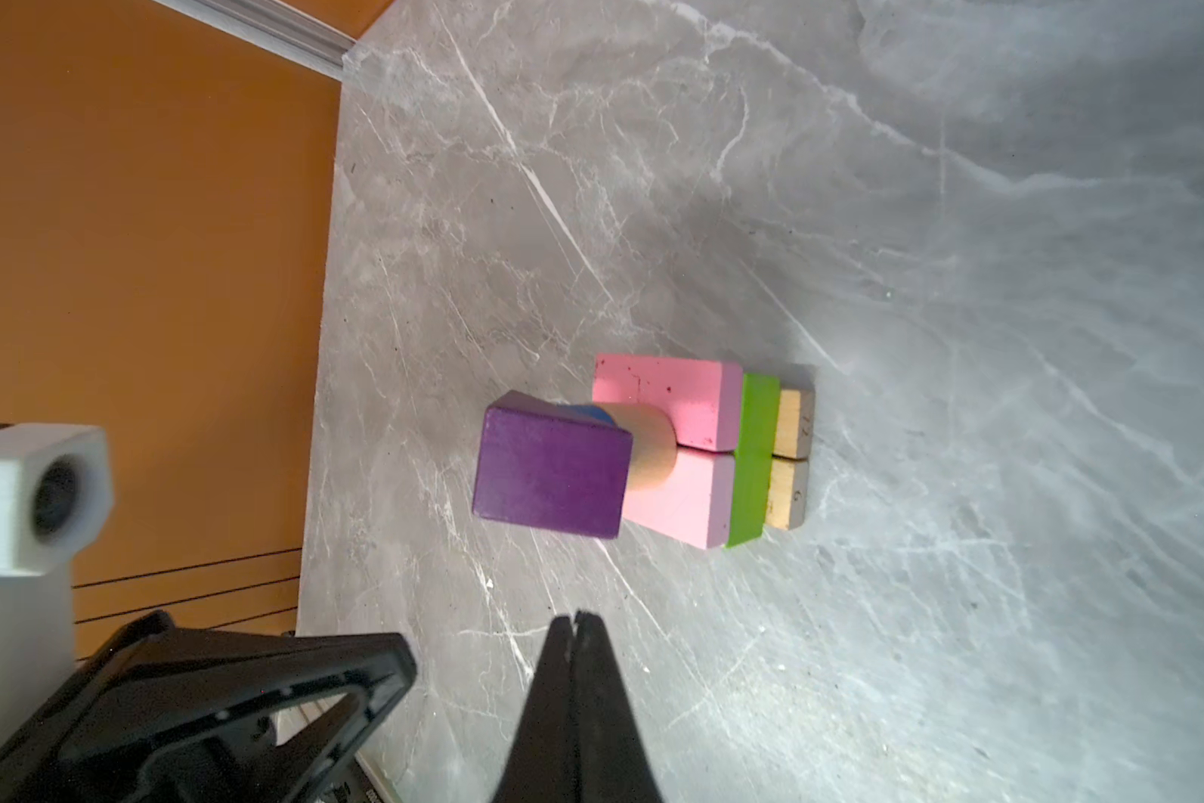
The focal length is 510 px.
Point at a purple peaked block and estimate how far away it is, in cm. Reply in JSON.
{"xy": [555, 457], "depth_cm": 13.9}
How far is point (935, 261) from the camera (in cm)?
18.1
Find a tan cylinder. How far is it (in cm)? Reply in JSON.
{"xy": [655, 469], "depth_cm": 17.7}
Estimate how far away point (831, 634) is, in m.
0.20
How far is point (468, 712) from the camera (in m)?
0.36
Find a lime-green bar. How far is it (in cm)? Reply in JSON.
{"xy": [761, 388], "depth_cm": 19.2}
